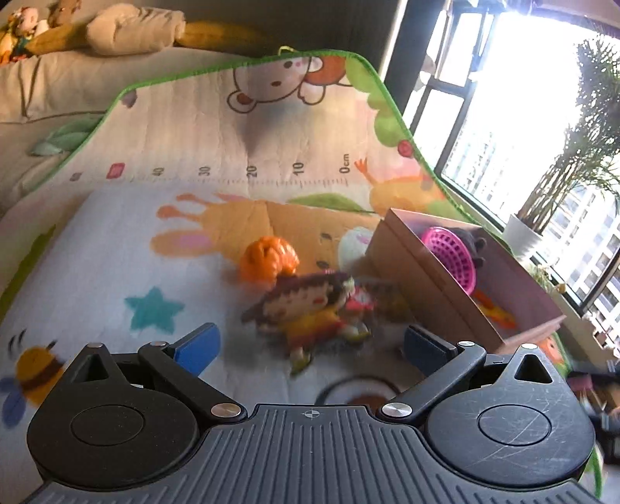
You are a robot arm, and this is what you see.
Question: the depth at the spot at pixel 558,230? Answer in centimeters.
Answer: Approximately 158.9 cm.

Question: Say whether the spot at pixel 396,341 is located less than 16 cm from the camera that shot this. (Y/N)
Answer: N

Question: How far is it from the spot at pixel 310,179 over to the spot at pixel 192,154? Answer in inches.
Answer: approx 10.4 in

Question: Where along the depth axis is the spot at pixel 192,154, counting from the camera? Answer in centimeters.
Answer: 56.2 cm or so.

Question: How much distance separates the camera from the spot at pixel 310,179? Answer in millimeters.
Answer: Close to 599 mm.

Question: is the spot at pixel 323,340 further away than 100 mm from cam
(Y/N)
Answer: Y

